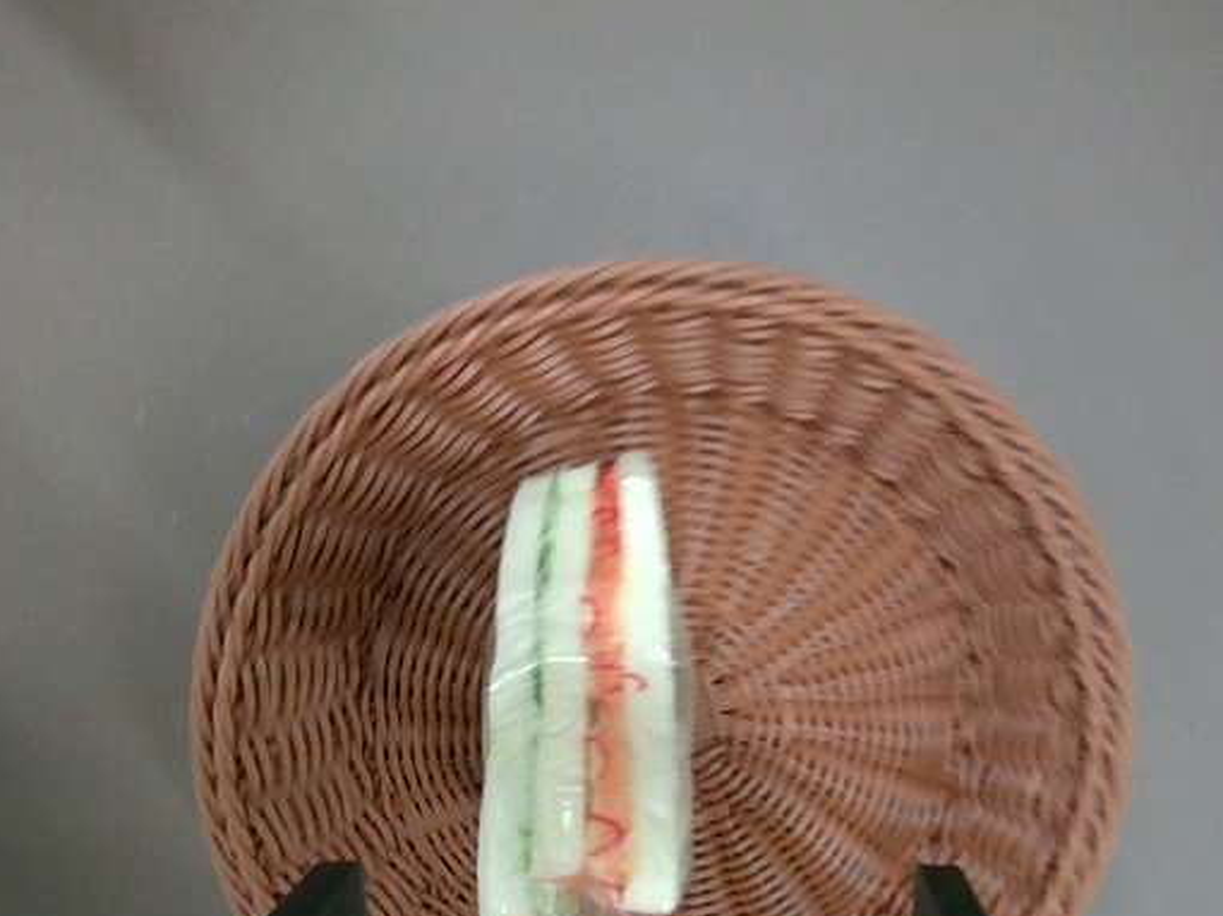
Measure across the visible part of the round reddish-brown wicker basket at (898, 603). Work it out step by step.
Real size ≈ 29.1 cm
Edge pixels: (193, 701), (1128, 701)
Size in pixels = 1128 - 193 = 935 px
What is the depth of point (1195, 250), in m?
0.339
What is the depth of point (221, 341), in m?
0.320
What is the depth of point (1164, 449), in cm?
34.7
